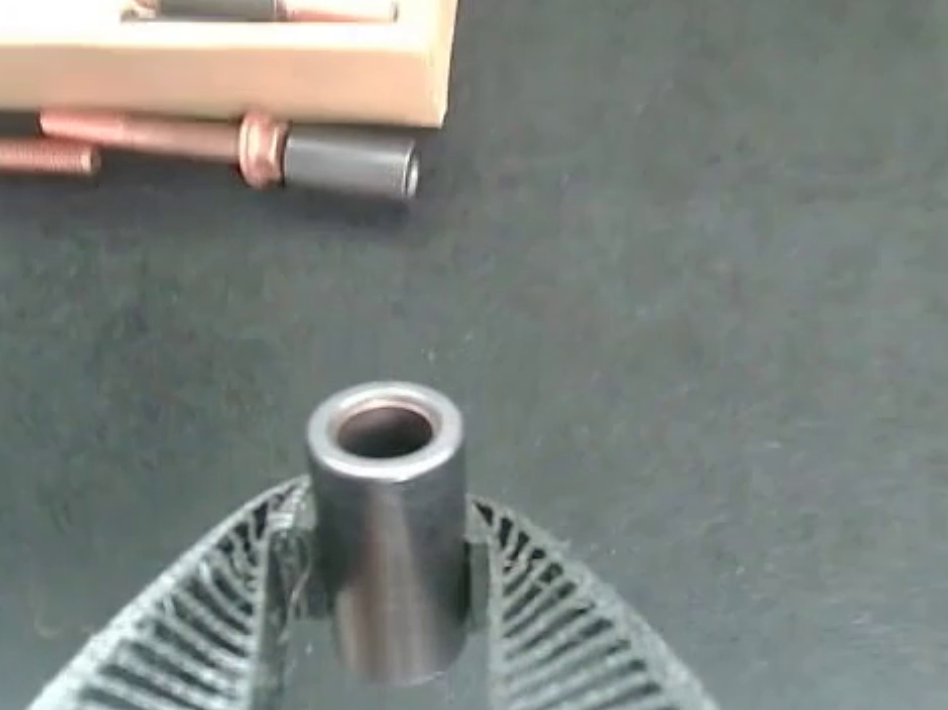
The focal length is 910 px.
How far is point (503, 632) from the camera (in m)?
0.102
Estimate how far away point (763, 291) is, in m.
0.241
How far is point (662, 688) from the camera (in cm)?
9.1
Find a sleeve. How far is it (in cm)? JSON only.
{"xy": [386, 513], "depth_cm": 10.9}
